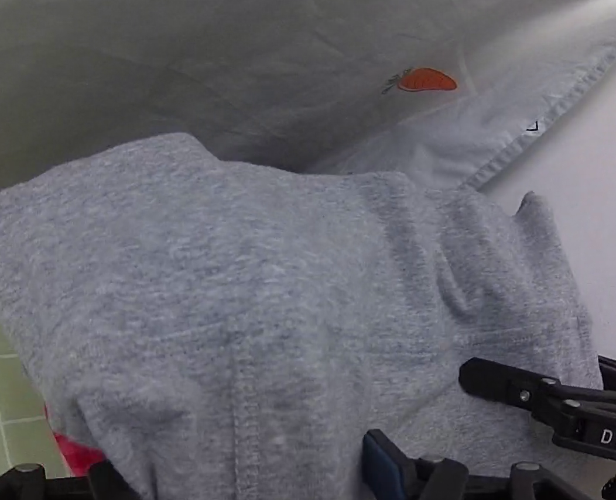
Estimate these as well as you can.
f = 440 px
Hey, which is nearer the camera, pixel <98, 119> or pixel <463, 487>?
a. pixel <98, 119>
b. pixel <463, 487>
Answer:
b
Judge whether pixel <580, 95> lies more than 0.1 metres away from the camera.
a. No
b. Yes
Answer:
b
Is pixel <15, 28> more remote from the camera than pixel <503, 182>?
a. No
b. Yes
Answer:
a
